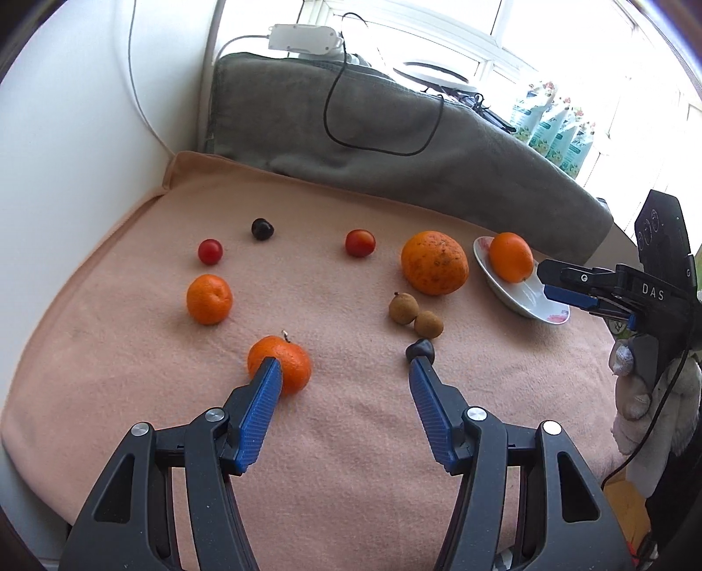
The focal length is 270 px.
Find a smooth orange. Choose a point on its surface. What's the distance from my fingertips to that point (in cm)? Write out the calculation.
Where the fingertips would meet: at (345, 362), depth ≈ 13.1 cm
Smooth orange: at (435, 262), depth ≈ 25.4 cm
Ahead = object depth - fingertip depth = 25.4 - 13.1 = 12.3 cm
Right of the fingertips ≈ 8.7 cm
Down from the fingertips ≈ -6.3 cm
Straight-line distance = √(ahead² + right² + down²) = √(12.3² + 8.7² + (-6.3)²) = 16.3 cm
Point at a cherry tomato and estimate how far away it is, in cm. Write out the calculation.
Pixel: (359, 240)
Edge pixels: (345, 243), (375, 243)
Size in pixels = 375 - 345 = 30 px
Real size ≈ 3.3 cm
Distance = focal length · real size / size in pixels = 270 · 3.3 / 30 = 29.7 cm
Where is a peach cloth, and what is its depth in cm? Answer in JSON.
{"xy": [345, 486], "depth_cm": 13.0}
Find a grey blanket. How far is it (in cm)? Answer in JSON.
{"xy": [474, 173], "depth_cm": 35.3}
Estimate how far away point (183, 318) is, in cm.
18.5
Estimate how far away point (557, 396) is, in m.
0.211
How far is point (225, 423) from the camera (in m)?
0.069
